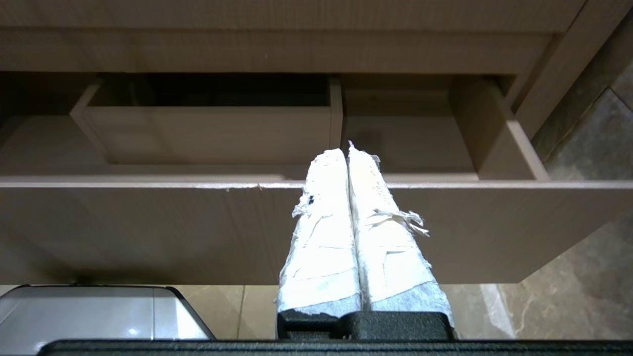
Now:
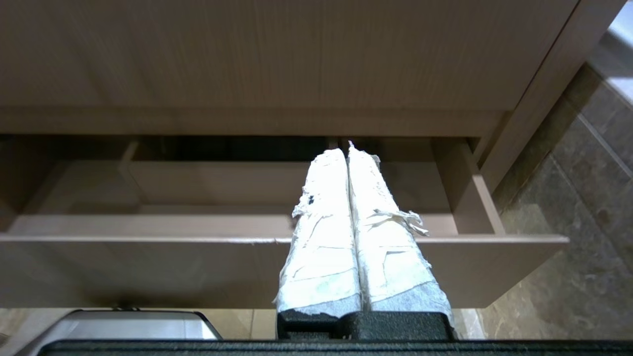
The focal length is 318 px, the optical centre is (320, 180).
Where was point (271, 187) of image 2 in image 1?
[261, 140]
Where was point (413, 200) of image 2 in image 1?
[426, 158]
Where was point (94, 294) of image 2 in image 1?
[41, 267]
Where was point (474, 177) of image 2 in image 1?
[509, 123]
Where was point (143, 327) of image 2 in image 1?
[104, 307]
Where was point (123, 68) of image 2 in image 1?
out of view
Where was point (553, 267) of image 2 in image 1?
[608, 231]
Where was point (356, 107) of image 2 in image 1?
[365, 28]
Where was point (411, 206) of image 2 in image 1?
[428, 165]
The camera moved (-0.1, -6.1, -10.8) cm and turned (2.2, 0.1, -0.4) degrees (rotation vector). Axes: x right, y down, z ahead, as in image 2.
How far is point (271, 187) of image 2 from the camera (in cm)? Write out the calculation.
In image 1: (261, 140)
Lens distortion: small
With the camera's turn undone = (261, 140) rotated by (-2.2, -0.1, 0.4) degrees = (261, 152)
Parallax in y = 152 - 187 = -35 px
Pixels from centre = 152 - 180 = -28 px
Depth = (focal length * move down - pixels from centre * move ahead) / parallax = (318 * (-6.1) - (-28) * (-10.8)) / (-35) = (-1939.8 - 302.4) / (-35) = -2242.2 / (-35) = 64.1 cm
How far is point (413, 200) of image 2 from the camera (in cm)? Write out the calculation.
In image 1: (426, 158)
Lens distortion: small
With the camera's turn undone = (426, 158) rotated by (-2.2, -0.1, 0.4) degrees = (425, 171)
Parallax in y = 171 - 200 = -29 px
Pixels from centre = 171 - 180 = -9 px
Depth = (focal length * move down - pixels from centre * move ahead) / parallax = (318 * (-6.1) - (-9) * (-10.8)) / (-29) = (-1939.8 - 97.2) / (-29) = -2037 / (-29) = 70.2 cm
